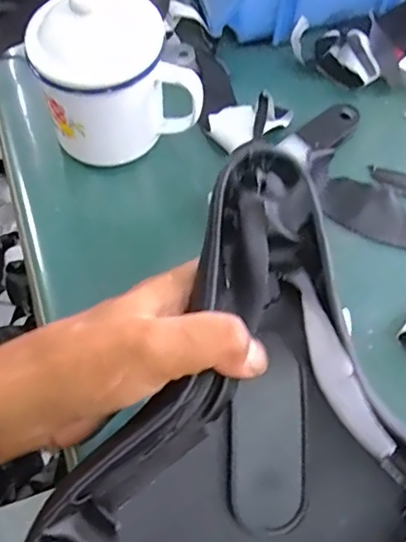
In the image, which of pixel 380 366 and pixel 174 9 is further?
pixel 174 9

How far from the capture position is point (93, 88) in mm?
324

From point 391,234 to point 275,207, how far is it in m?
0.153

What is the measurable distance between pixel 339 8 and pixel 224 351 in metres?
0.359

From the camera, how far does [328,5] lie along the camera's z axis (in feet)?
1.467

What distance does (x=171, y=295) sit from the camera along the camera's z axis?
23.8 cm

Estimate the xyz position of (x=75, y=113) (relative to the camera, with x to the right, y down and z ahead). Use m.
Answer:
(-0.081, -0.099, 0.345)

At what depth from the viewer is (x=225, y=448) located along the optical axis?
0.751 ft

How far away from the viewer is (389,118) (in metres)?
0.421

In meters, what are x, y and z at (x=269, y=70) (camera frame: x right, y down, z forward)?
(0.053, -0.160, 0.447)

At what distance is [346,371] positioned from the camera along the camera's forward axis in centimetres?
22.2

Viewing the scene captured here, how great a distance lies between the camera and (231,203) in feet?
0.809

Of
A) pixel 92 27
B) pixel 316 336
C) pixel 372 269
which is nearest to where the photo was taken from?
pixel 316 336

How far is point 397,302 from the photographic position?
0.349 meters

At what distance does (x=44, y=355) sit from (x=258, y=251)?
9.7 centimetres

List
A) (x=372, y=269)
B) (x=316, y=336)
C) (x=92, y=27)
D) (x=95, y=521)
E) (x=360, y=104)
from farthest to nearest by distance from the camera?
(x=360, y=104) > (x=372, y=269) > (x=92, y=27) > (x=316, y=336) > (x=95, y=521)

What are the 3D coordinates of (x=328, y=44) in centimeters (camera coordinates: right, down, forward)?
(9.9, -18.0, 44.7)

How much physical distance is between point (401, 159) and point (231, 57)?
6.16 inches

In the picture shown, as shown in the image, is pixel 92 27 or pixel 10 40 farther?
pixel 10 40

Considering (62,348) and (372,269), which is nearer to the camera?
(62,348)

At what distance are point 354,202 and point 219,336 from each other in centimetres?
20.5

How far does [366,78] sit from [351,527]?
321 mm

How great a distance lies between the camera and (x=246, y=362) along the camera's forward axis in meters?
0.217
